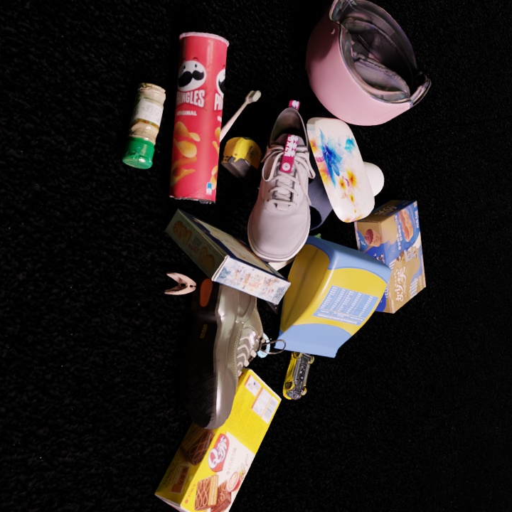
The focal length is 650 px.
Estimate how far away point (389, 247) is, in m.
1.365
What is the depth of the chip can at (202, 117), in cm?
93.9
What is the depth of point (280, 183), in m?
0.958
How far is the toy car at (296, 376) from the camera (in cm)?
120.0
